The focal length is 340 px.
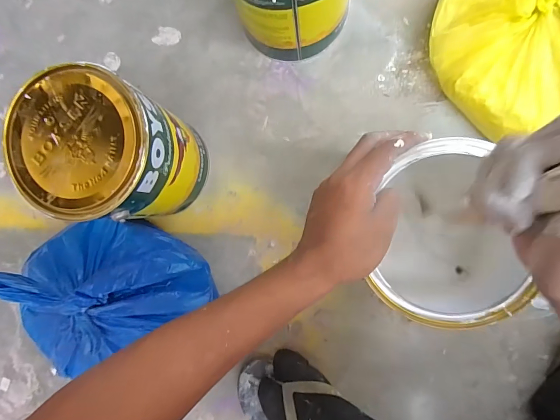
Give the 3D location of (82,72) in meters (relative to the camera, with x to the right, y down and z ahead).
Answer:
(-0.201, -0.140, 0.330)

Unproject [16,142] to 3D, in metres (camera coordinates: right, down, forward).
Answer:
(-0.278, -0.072, 0.337)

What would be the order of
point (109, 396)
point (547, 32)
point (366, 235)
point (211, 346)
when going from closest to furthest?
point (109, 396) < point (211, 346) < point (366, 235) < point (547, 32)

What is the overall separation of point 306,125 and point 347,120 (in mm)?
60

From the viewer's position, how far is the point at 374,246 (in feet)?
0.935

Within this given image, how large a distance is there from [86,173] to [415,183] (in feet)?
1.342

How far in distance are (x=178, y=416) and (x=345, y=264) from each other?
17.3 cm

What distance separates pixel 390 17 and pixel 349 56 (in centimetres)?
7.9

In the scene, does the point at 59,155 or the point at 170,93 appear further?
the point at 170,93

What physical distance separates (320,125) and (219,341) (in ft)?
1.209

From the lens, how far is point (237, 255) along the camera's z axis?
1.734 feet

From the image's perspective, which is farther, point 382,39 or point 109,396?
point 382,39

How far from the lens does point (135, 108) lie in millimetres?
328

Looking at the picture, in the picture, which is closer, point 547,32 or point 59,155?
point 59,155

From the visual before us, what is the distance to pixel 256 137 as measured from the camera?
20.81 inches

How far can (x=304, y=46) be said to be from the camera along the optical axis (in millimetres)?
478

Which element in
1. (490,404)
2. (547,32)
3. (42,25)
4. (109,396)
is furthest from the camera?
(42,25)

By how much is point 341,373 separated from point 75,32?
713 mm

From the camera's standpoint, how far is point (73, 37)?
0.558 m

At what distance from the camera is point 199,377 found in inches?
9.68

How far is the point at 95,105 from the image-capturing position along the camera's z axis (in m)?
0.332

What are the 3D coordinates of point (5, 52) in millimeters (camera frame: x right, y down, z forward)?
(-503, -289, 582)

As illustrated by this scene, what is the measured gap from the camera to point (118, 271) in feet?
1.397
